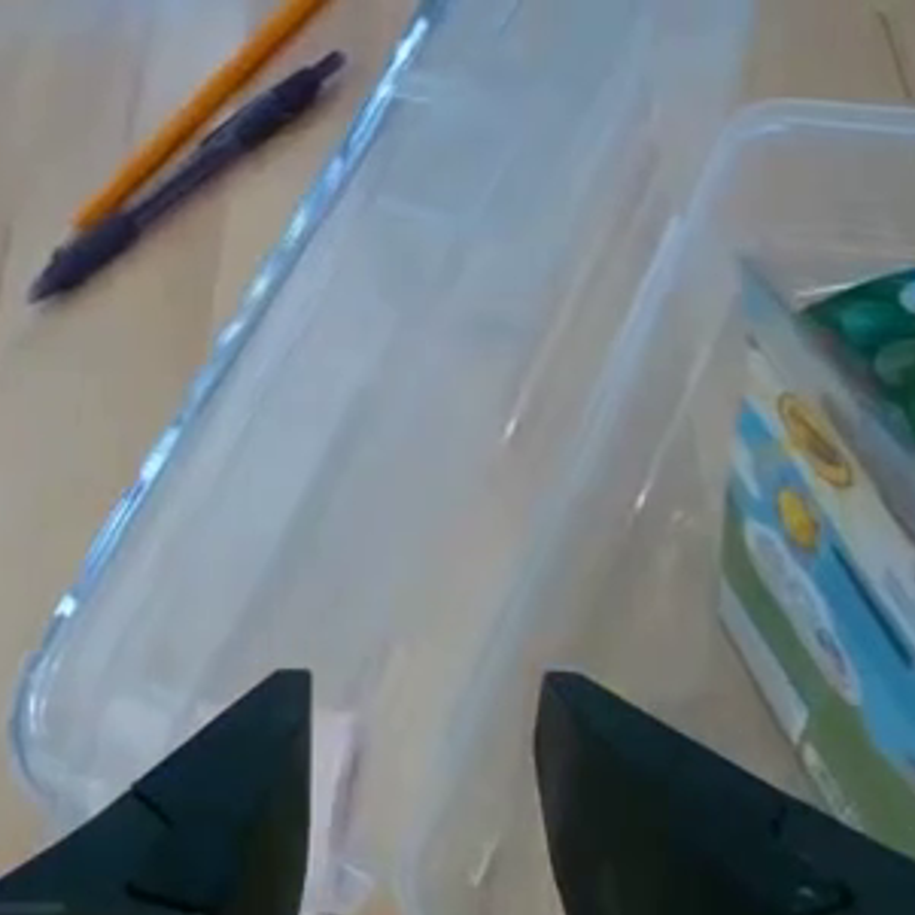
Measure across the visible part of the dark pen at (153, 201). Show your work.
Physical span ≈ 14.1 cm
Edge pixels: (32, 295), (341, 58)
Span in the image = √((341 − 32)² + (295 − 58)²) = 389 px
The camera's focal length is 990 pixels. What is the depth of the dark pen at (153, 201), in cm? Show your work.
Depth = focal length × physical span / span in the image = 990 × 14.1 / 389 = 35.9 cm
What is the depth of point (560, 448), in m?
0.262
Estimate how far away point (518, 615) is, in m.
0.245
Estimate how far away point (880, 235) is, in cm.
25.8
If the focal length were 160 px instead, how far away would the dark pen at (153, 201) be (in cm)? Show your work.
Depth = focal length × physical span / span in the image = 160 × 14.1 / 389 = 5.8 cm
